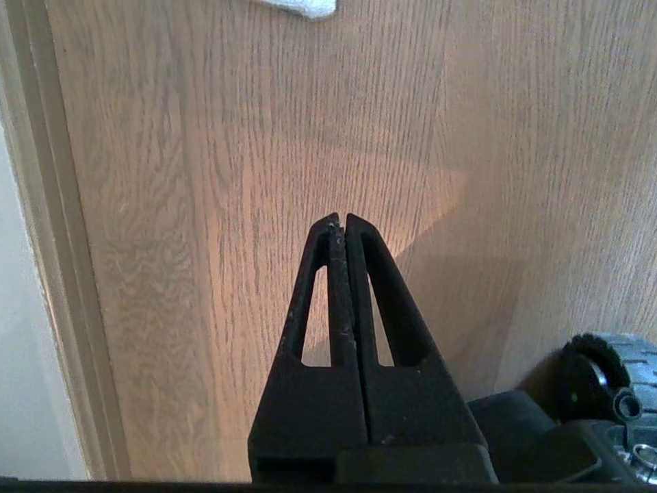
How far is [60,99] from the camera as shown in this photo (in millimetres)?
422

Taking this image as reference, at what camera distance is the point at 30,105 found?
38.0 centimetres

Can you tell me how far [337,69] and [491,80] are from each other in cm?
14.8

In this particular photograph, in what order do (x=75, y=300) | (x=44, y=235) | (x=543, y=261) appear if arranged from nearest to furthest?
(x=44, y=235)
(x=75, y=300)
(x=543, y=261)

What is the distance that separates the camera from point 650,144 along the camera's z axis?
0.47 meters

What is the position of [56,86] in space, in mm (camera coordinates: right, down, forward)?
(-260, -153, 414)

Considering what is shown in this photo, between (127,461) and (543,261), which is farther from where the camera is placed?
(127,461)

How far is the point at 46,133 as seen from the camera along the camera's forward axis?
403mm

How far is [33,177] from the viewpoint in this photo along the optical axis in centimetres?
39.2

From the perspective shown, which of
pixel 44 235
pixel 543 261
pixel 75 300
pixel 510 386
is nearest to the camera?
pixel 44 235

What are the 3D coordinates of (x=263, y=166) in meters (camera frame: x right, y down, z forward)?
(-0.069, -0.083, 0.467)

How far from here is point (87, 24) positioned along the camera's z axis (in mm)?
402

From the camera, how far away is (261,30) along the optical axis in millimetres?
415

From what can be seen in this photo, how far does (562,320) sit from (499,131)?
9.81 inches

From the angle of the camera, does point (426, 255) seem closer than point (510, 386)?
Yes

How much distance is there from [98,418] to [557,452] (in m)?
0.50

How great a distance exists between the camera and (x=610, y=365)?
476 mm

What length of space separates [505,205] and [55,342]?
50.1cm

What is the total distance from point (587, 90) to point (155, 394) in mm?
608

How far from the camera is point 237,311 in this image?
0.54 m

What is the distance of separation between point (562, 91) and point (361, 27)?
20.5 centimetres

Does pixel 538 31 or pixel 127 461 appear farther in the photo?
pixel 127 461

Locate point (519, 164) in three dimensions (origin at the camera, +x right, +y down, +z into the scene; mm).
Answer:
(195, -84, 475)
